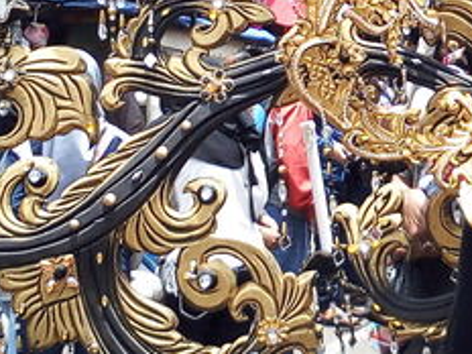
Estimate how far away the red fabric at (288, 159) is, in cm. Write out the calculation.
Edge pixels: (296, 100), (295, 212)
Actual size ≈ 36.7 cm
Size in pixels = sqrt((296 - 295)^2 + (212 - 100)^2) = 112 px
Focal length ≈ 1500 px
Distance from the camera = focal length * actual size / size in pixels = 1500 * 36.7 / 112 = 491.5 cm
